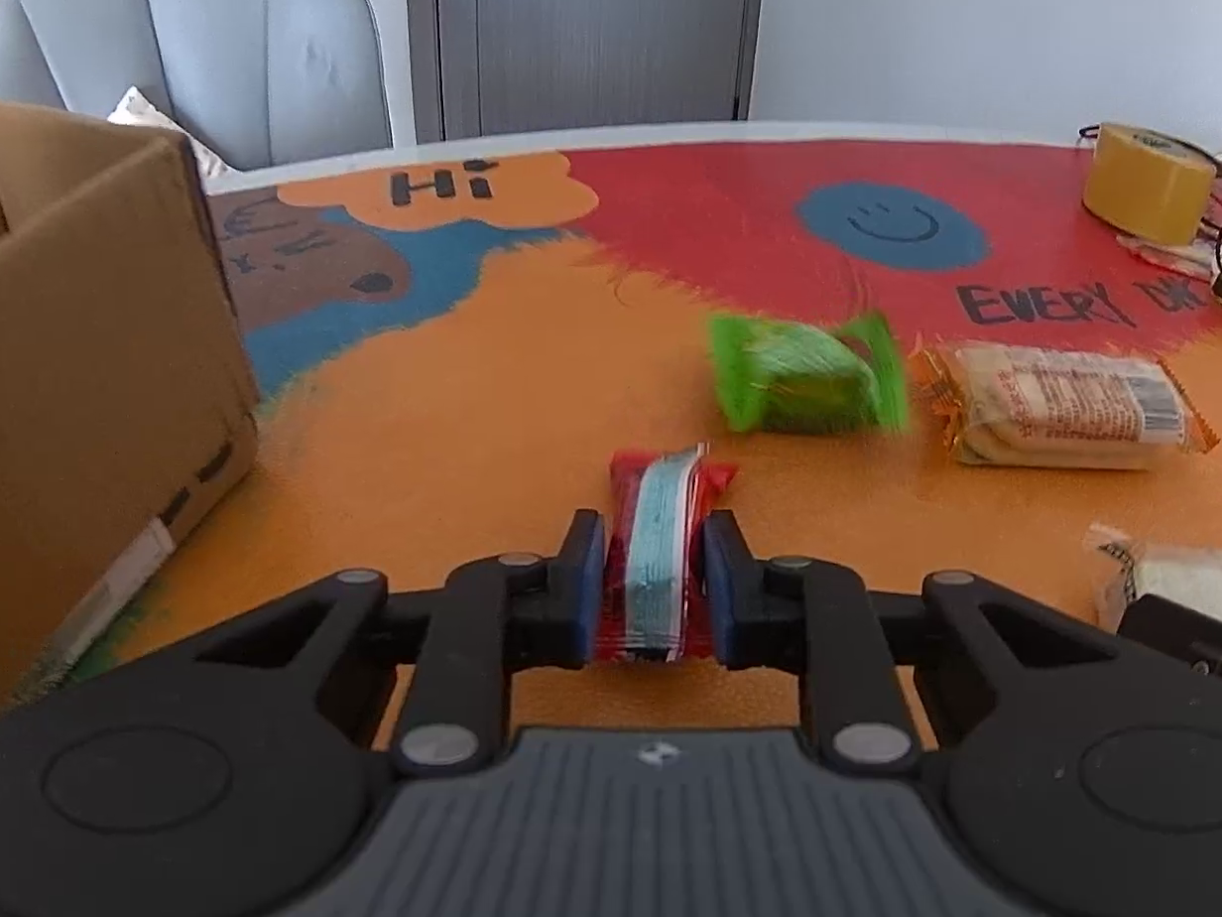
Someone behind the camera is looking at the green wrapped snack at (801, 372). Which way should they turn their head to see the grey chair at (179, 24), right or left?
Left
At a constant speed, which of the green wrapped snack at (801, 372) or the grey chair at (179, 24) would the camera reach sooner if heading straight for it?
The green wrapped snack
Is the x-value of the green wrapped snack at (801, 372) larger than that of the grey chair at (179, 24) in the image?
Yes
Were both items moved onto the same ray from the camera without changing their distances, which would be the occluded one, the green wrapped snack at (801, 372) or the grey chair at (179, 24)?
The grey chair
